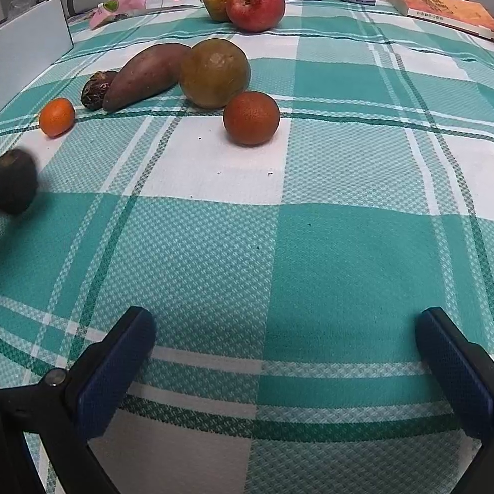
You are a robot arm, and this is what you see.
Between the checked tablecloth near (355, 238) and the greenish-brown round fruit near (215, 72), the one that lies farther from the camera is the greenish-brown round fruit.
From the camera's viewpoint, the farther of the sweet potato near (148, 75) and the book near (450, 9) is the book.
The small orange near (57, 117) has a depth from the camera of 18 cm.
In the real scene, the dark red-orange fruit near (251, 118) and the small orange near (57, 117) are separated by 16 cm, point to point.
